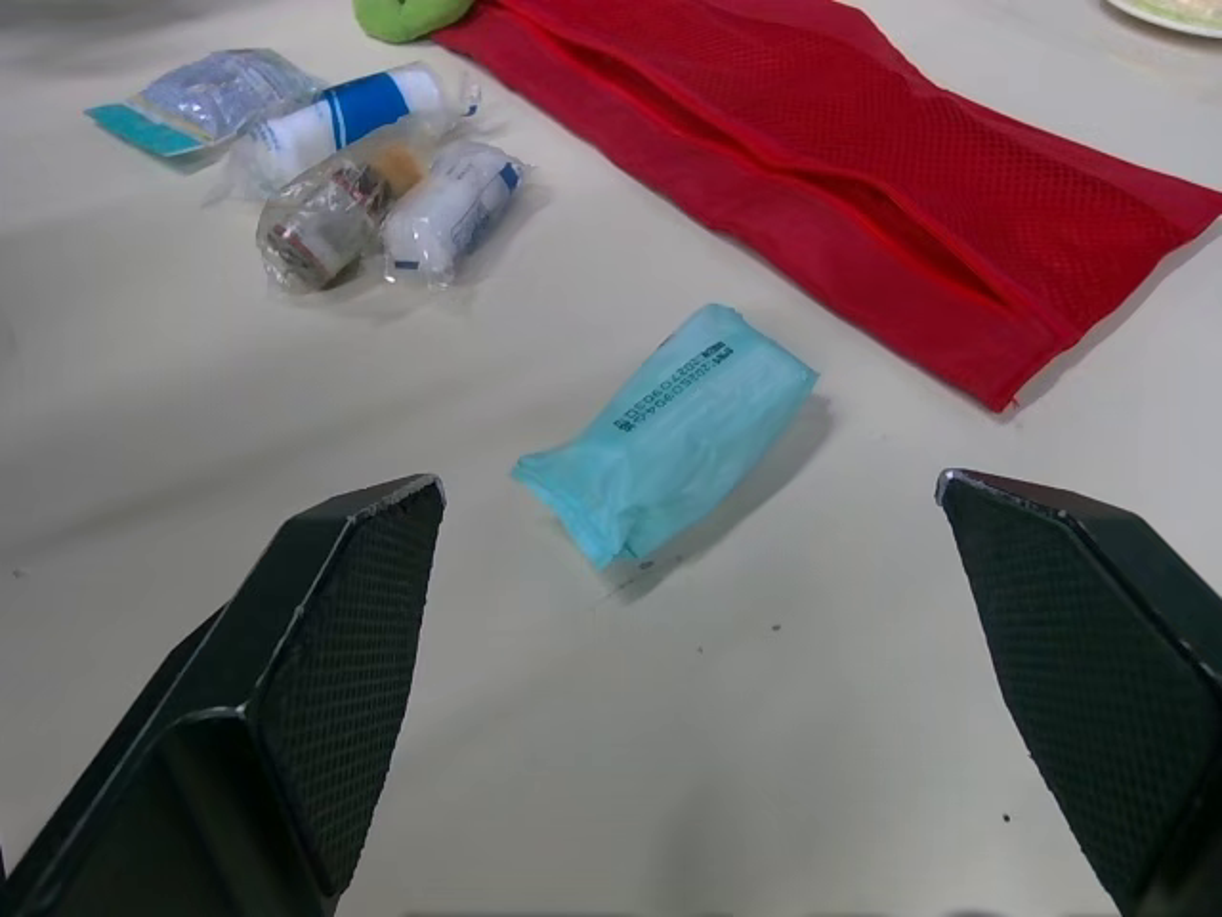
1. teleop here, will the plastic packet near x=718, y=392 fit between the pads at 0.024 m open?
No.
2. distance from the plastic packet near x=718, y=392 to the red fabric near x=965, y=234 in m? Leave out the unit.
0.150
